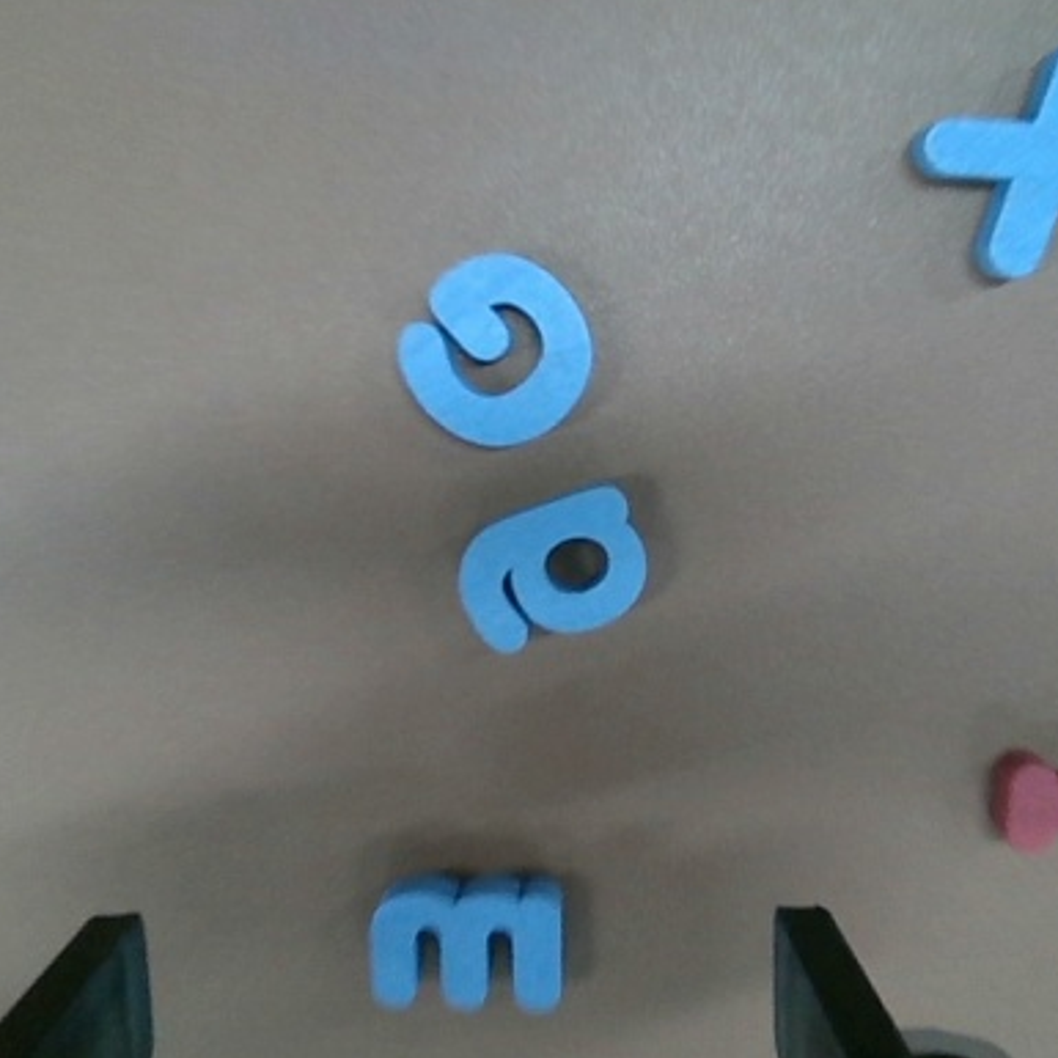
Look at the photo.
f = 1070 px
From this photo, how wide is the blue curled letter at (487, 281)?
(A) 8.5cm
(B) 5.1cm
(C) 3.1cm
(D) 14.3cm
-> C
